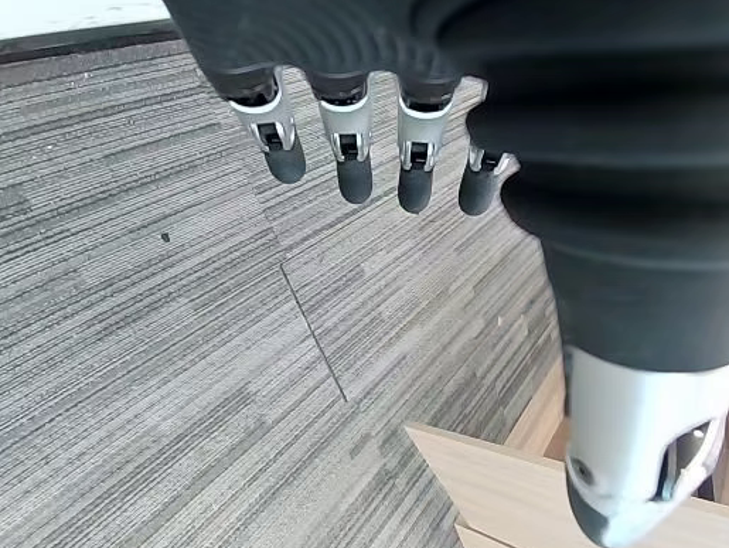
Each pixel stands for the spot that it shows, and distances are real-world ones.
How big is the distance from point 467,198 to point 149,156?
56.2cm

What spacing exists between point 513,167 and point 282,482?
2.259 ft

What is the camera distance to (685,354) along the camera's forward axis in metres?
0.054

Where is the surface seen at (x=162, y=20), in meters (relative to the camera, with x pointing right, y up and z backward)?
(-0.263, 0.329, -0.624)

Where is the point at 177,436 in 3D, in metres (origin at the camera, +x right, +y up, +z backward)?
(-0.255, -0.225, -0.604)

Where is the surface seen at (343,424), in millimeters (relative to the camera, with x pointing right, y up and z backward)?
(-38, -282, -809)

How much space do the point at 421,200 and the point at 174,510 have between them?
607 millimetres

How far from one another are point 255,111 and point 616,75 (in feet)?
0.367

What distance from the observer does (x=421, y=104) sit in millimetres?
138

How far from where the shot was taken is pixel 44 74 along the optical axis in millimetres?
540

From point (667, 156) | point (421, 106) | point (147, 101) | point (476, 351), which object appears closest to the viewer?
point (667, 156)

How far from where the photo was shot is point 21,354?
50.2 cm

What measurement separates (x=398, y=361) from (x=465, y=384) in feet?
0.909

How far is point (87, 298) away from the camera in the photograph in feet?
1.800

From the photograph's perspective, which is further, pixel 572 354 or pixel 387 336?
pixel 387 336

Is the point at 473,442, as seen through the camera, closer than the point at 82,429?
No

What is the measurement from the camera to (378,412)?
2.871 feet

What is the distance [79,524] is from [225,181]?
482mm

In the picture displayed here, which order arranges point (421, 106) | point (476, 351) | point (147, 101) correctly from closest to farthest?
1. point (421, 106)
2. point (147, 101)
3. point (476, 351)

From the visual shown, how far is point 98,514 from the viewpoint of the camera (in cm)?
53.3

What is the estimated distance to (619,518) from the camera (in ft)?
0.239

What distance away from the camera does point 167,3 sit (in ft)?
0.254

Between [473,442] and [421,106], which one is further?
[473,442]
